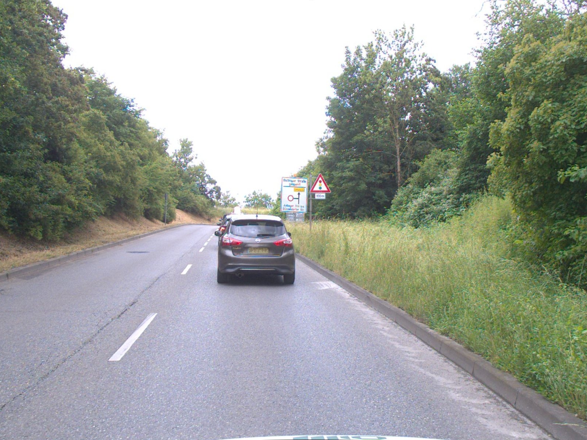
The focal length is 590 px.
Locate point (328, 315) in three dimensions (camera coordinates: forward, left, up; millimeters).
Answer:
(9226, -539, -1424)

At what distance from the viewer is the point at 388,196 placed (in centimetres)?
4355

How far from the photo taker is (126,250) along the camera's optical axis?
23.1 metres

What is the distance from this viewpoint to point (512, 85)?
8.49 metres

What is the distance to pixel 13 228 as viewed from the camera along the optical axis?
19.9m

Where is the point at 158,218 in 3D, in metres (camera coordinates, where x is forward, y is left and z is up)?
(54.62, 12.33, 0.15)

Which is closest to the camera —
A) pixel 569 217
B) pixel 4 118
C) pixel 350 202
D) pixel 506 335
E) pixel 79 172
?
pixel 506 335

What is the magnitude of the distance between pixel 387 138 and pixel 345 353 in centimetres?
3807

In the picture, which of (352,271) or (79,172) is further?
(79,172)

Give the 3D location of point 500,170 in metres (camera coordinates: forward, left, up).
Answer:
(10.19, -3.60, 0.81)

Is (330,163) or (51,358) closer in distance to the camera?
(51,358)

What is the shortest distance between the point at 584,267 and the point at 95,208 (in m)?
20.9

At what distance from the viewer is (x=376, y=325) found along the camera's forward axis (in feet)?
27.9

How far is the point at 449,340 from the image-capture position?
6.81 metres

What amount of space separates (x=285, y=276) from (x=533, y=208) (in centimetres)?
609

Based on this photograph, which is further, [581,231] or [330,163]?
[330,163]

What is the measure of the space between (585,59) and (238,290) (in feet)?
24.7

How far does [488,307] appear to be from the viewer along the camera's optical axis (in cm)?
638

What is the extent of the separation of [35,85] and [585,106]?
18041 millimetres

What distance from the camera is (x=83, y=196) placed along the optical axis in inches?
942

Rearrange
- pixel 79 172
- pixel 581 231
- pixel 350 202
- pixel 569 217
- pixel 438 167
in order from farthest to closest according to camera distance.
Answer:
pixel 350 202
pixel 438 167
pixel 79 172
pixel 569 217
pixel 581 231

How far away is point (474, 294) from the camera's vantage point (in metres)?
7.16

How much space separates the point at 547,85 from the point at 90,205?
20.7m
